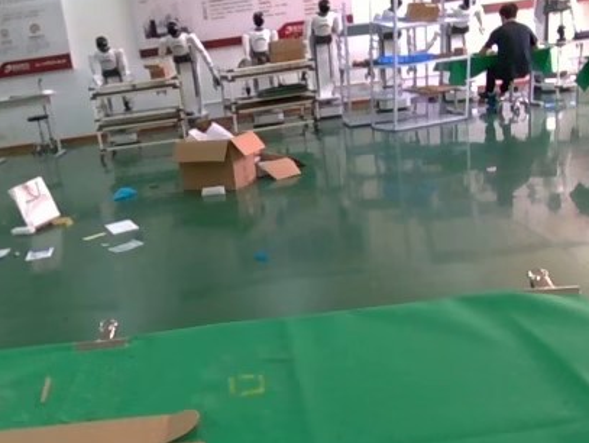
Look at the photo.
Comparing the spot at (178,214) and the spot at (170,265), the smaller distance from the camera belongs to the spot at (170,265).
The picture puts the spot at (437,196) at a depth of 4.18 m.
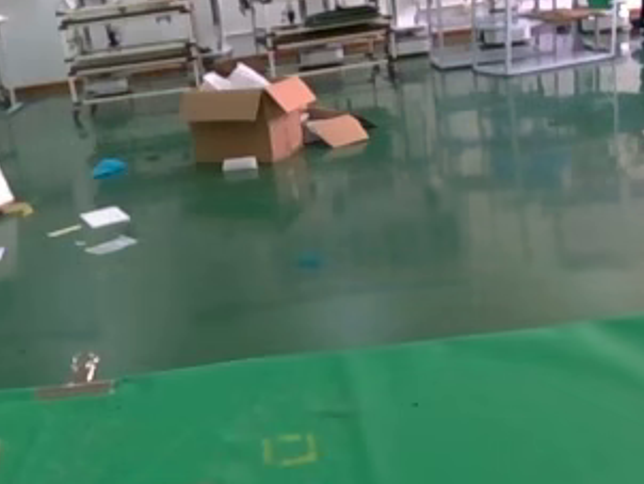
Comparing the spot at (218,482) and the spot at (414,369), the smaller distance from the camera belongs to the spot at (218,482).
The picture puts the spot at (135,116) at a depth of 6.25 m.
